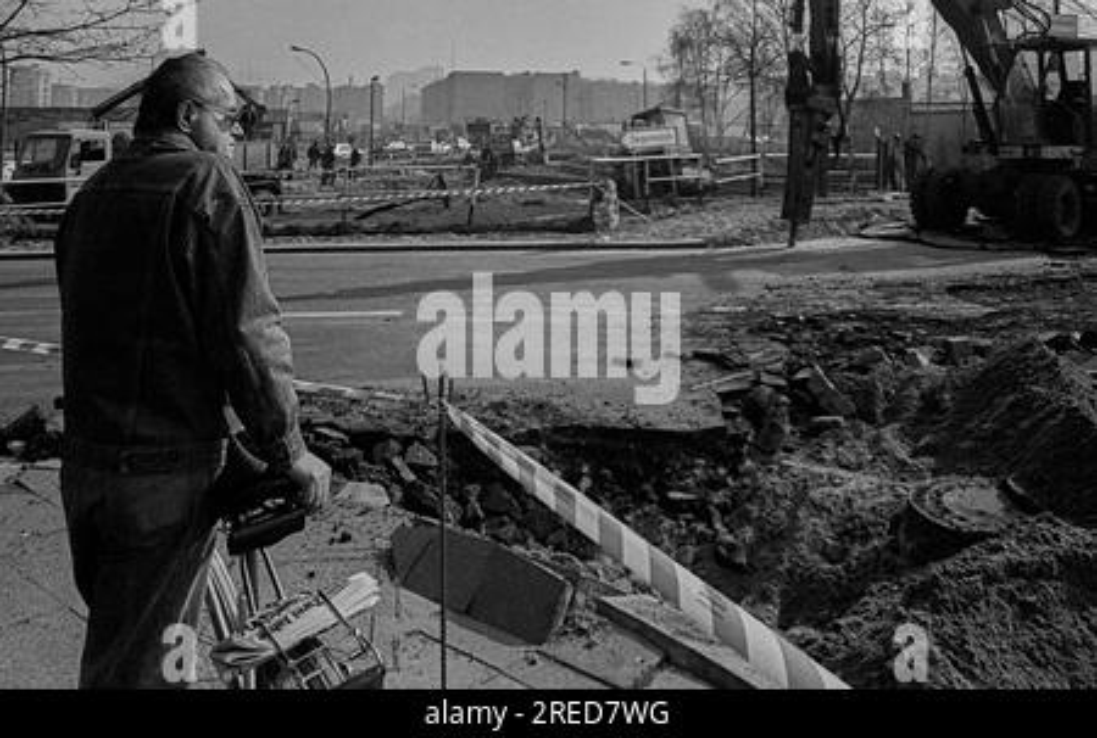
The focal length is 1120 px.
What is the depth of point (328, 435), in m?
7.160
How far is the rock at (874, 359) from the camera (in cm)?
929.3
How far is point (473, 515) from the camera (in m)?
6.383
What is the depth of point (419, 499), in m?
6.395
